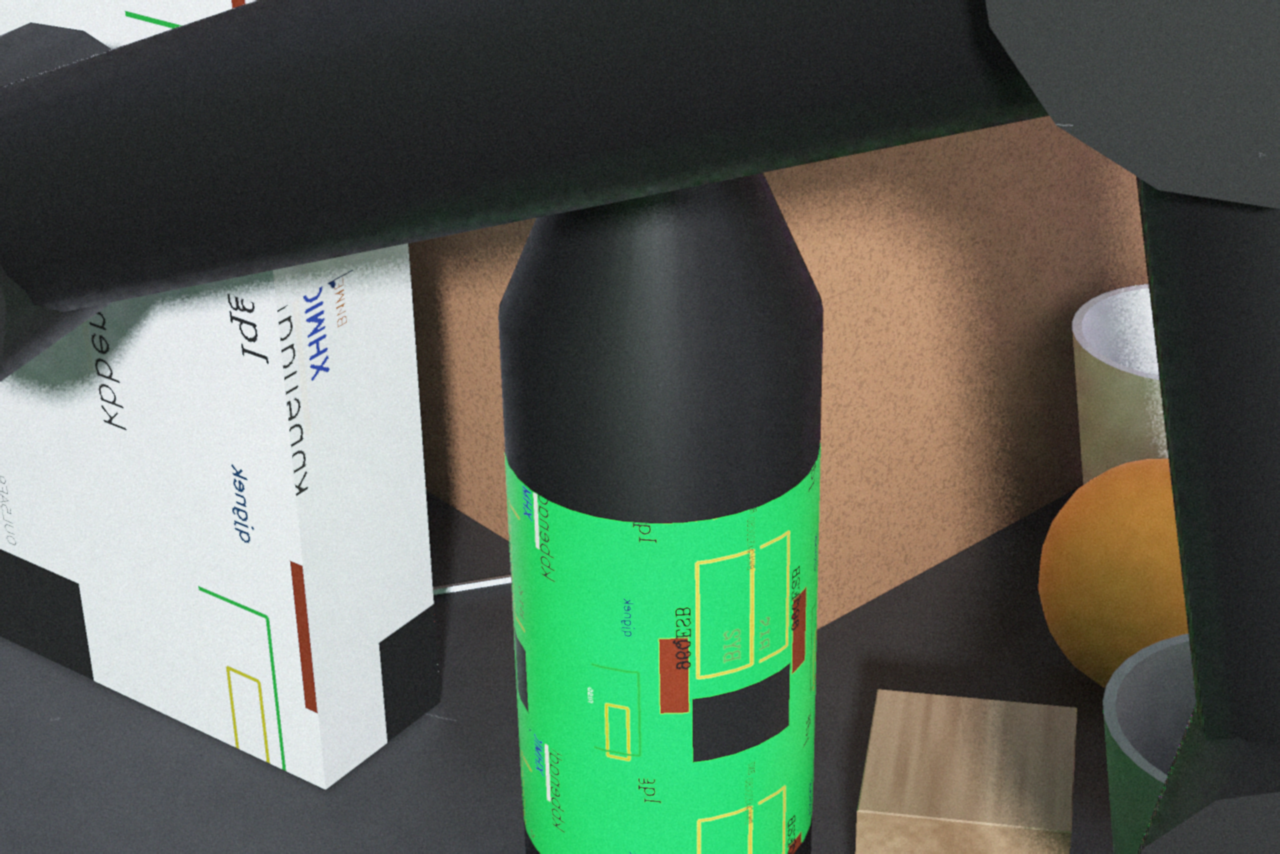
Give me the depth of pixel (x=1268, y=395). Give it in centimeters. 32.1 centimetres
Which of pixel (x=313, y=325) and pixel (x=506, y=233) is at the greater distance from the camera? Pixel (x=506, y=233)
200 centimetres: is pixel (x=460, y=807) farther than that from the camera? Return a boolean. False
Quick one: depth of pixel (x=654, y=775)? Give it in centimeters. 57.6 centimetres
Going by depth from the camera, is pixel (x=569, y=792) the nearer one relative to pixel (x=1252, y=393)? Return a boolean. False
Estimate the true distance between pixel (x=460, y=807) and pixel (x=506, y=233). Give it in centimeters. 18.4 centimetres
